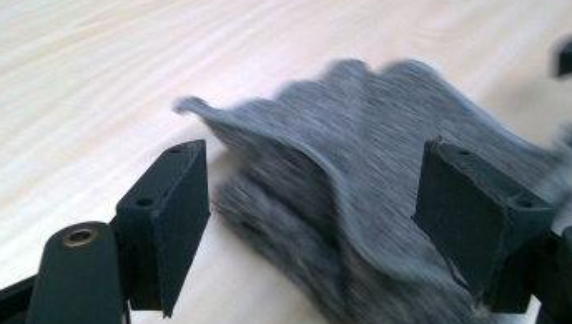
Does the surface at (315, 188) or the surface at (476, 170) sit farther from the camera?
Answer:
the surface at (315, 188)
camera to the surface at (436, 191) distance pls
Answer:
about 3.4 inches
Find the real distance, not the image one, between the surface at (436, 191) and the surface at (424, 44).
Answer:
about 9.1 inches
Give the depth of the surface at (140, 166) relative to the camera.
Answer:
about 7.7 inches
